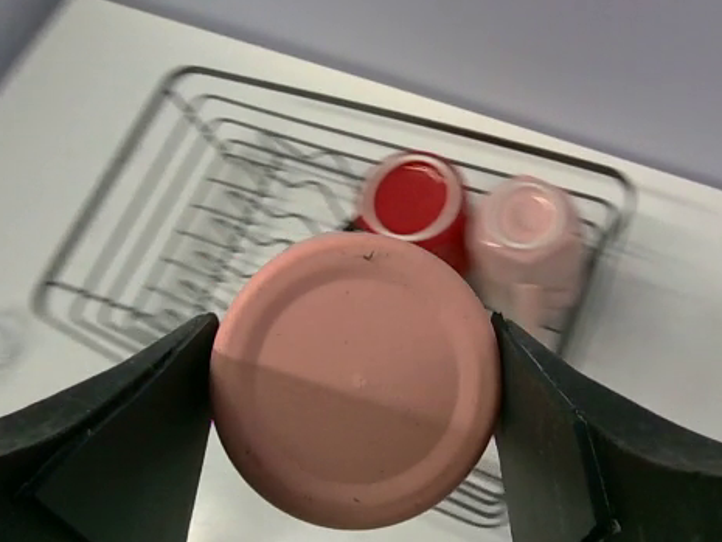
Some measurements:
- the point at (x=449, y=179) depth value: 17.3 inches
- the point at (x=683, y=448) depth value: 2.8 inches
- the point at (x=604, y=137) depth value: 20.5 inches
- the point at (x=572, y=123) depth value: 20.6 inches
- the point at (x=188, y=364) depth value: 4.9 inches
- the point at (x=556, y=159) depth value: 21.3 inches
